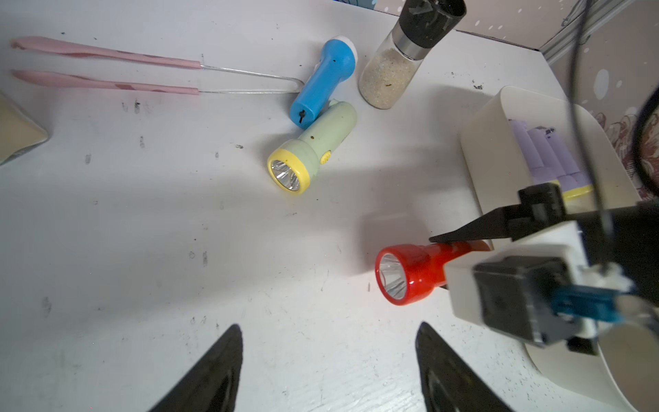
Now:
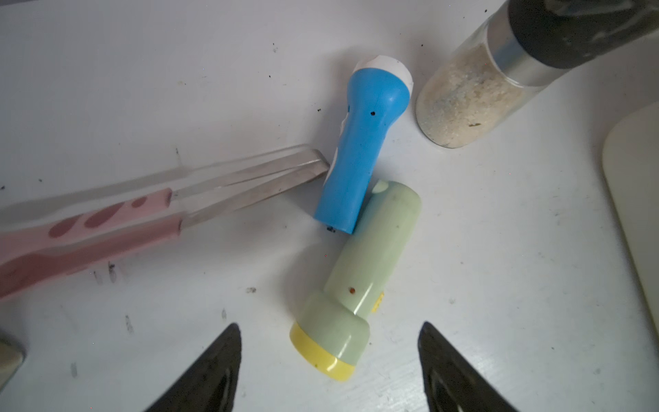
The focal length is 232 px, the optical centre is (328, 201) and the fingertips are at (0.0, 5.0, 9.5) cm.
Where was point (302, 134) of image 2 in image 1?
[288, 74]
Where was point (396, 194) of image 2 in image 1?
[343, 104]
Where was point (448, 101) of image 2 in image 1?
[375, 70]
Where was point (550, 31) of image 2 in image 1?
[414, 27]
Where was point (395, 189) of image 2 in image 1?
[343, 103]
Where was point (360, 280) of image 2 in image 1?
[318, 134]
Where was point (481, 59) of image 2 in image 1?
[392, 54]
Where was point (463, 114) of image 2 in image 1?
[382, 77]
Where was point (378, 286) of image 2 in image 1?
[327, 144]
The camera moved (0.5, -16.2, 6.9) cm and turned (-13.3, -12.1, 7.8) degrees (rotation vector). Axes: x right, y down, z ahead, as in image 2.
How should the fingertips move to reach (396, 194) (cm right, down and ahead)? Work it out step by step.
Match in image 1: (343, 104)
Lens distortion: small
Without the rotation = (343, 104) rotated by (13.3, 12.1, -7.8) degrees = (379, 23)
Disparity in y = 23 - 194 = -171 px
Pixels from centre = 23 - 201 = -178 px
Depth = (focal length * move down - pixels from centre * move ahead) / disparity = (232 * (-16.2) - (-178) * 6.9) / (-171) = (-3758.4 - (-1228.2)) / (-171) = -2530.2 / (-171) = 14.8 cm
Right of the camera = (x - centre x) * depth / focal length = (396 - 328) * 14.8 / 232 = 4.3 cm
Down from the camera = (y - centre y) * depth / focal length = (194 - 201) * 14.8 / 232 = -0.4 cm
From the fingertips = (right, down, depth) - fingertips = (4.3, -0.4, 14.8) - (0.0, 5.0, 9.5) = (4.3, -5.4, 5.3) cm
Between the fingers? no
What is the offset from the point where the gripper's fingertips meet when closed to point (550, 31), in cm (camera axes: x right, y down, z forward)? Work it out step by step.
Match in image 1: (414, 27)
Lens distortion: small, but non-square pixels can throw off triangulation
Depth ≈ 10.1 cm
Right of the camera ≈ 9.8 cm
Down from the camera ≈ -7.0 cm
From the fingertips = (right, down, depth) - fingertips = (9.8, -7.0, 10.1) - (0.0, 5.0, 9.5) = (9.8, -12.0, 0.6) cm
Between the fingers? no
